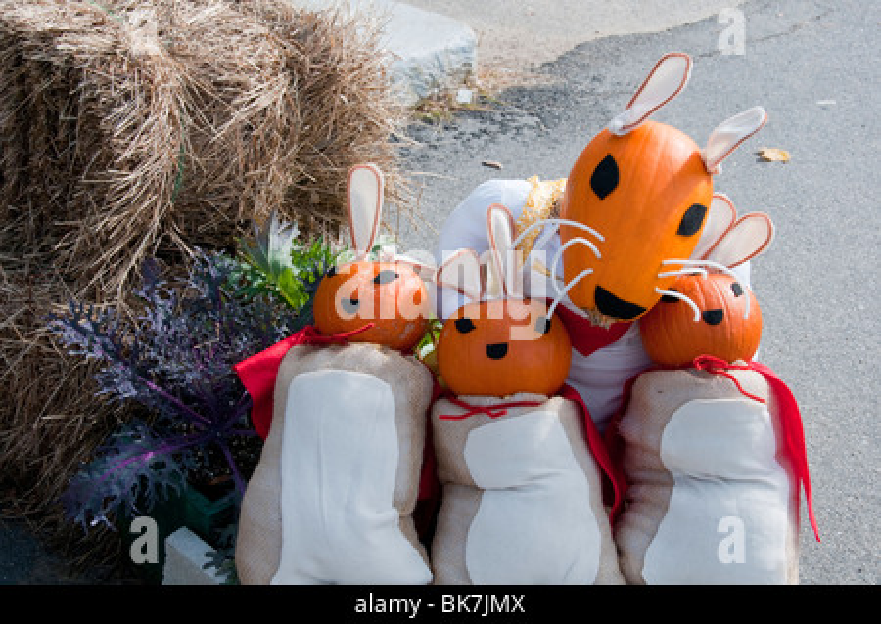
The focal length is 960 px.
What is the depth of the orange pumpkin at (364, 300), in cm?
205.9
